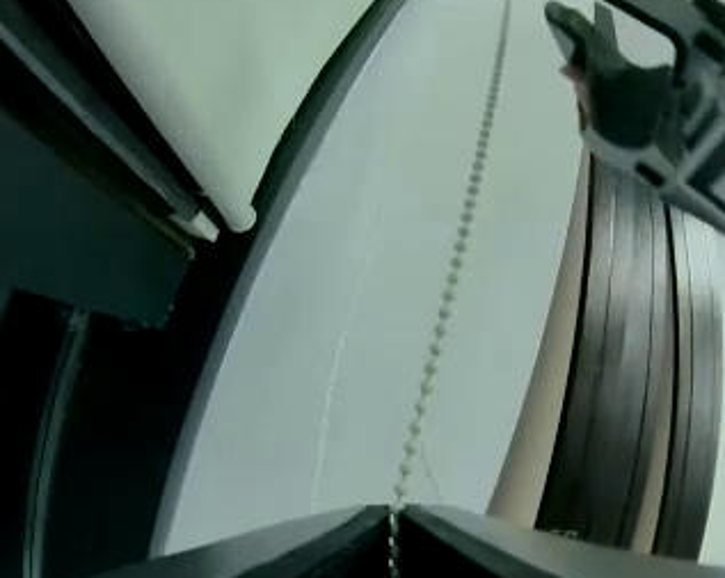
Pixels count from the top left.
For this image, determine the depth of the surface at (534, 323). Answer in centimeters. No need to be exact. Approx. 28 cm
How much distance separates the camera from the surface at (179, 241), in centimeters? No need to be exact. Approx. 23 cm
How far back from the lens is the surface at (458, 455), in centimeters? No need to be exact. Approx. 25 cm
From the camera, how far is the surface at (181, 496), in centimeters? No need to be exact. Approx. 23 cm
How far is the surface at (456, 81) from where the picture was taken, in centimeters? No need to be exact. Approx. 34 cm
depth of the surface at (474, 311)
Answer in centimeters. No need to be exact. Approx. 28 cm
